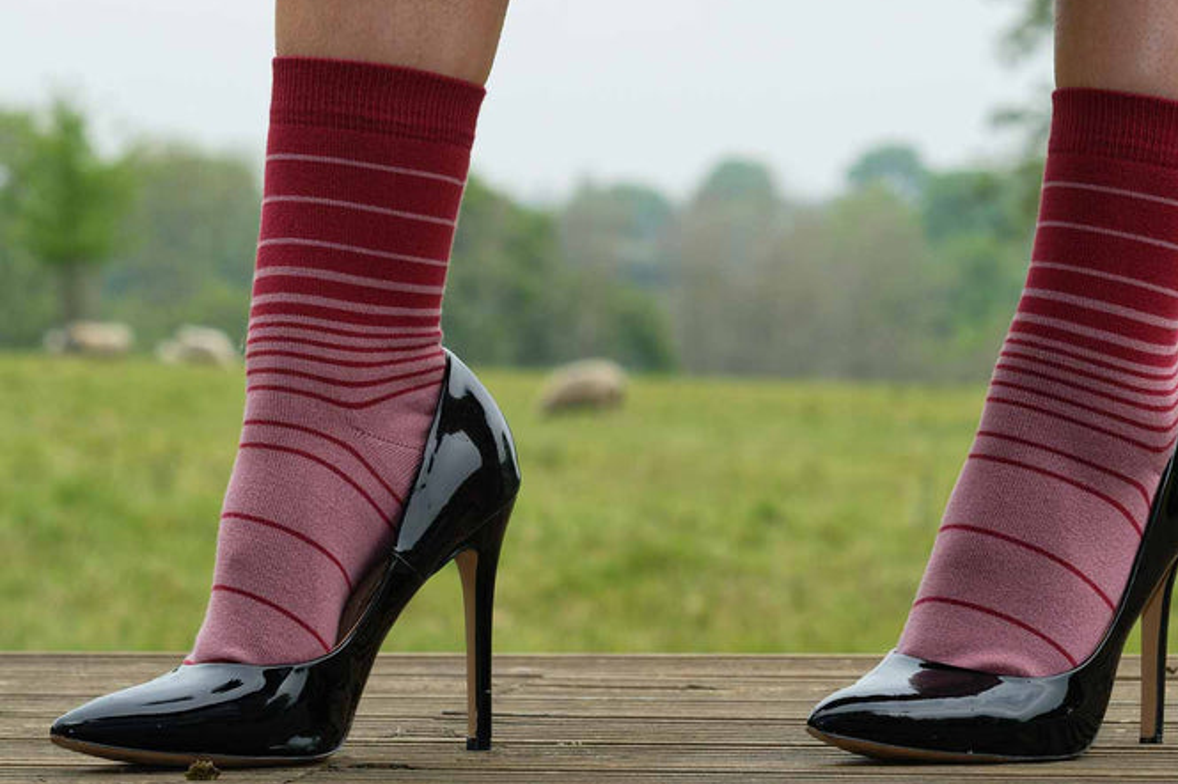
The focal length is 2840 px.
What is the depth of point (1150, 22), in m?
1.338
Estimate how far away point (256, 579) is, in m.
1.284
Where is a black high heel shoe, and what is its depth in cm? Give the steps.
Pixel: (337, 678)
Edges: (142, 763), (518, 472)
Apparent size = √((518 − 142)² + (763 − 472)²) = 475 px
True size ≈ 21.5 cm
Distance = focal length × true size / apparent size = 2840 × 21.5 / 475 = 128.5 cm
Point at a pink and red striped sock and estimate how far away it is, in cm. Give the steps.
Pixel: (339, 343)
Edges: (275, 662), (392, 66)
Apparent size = √((392 − 275)² + (662 − 66)²) = 607 px
True size ≈ 27.9 cm
Distance = focal length × true size / apparent size = 2840 × 27.9 / 607 = 130.5 cm
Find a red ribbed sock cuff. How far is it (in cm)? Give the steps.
Pixel: (375, 98)
Edges: (272, 86), (478, 110)
Apparent size = √((478 − 272)² + (110 − 86)²) = 207 px
True size ≈ 9.5 cm
Distance = focal length × true size / apparent size = 2840 × 9.5 / 207 = 130.3 cm
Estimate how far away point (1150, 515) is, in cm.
136.1
